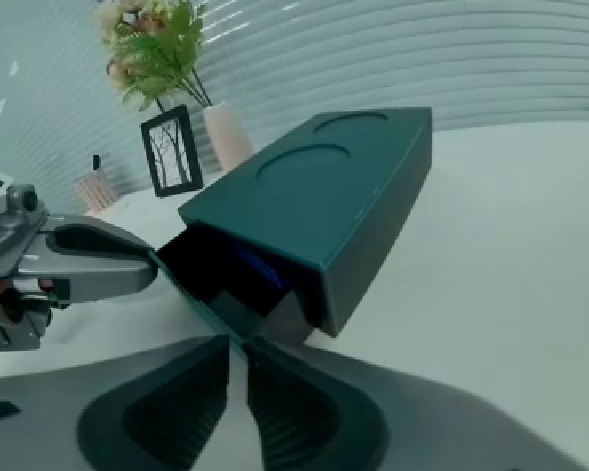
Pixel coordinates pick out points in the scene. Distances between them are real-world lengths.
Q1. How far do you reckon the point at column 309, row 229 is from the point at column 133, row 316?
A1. about 19.9 centimetres

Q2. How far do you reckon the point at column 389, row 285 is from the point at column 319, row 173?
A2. about 9.7 centimetres

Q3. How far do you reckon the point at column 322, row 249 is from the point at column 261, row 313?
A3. about 8.7 centimetres

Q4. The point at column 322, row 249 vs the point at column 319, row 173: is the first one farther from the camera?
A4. no

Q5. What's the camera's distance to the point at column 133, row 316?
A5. about 20.1 centimetres

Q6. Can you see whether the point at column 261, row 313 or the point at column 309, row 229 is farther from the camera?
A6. the point at column 261, row 313

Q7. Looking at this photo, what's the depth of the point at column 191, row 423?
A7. about 7.3 centimetres

